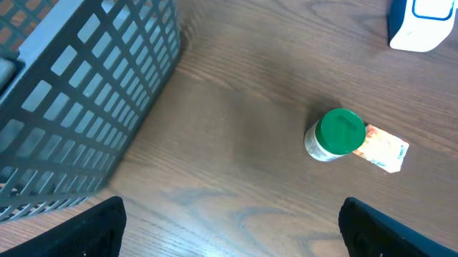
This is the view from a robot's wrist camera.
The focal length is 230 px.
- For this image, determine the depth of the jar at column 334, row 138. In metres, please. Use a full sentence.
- Seen from the camera, the jar at column 334, row 138 lies at a depth of 0.330 m.
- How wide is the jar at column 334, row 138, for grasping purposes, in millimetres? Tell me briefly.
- The jar at column 334, row 138 is roughly 62 mm across.
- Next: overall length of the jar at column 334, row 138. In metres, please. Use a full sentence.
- Measured end to end, the jar at column 334, row 138 is approximately 0.095 m.
